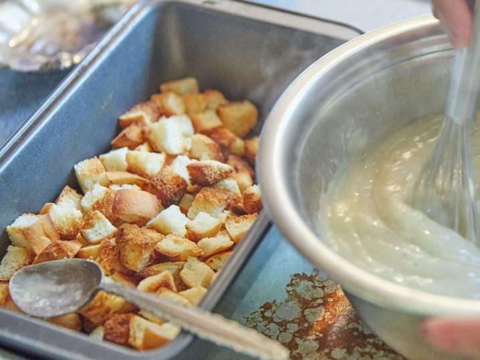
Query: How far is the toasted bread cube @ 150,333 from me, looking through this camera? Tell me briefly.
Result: Roughly 18.7 in.
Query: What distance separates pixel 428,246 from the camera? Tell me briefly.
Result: Around 18.4 in.
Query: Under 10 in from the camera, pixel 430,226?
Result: nope
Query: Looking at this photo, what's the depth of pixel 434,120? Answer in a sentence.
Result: That's 20.9 in.
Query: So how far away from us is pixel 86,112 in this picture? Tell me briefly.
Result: 23.8 in from the camera.
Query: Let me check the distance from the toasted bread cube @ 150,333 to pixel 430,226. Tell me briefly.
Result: roughly 5.8 in
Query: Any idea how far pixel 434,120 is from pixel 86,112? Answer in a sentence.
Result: My estimate is 8.5 in.
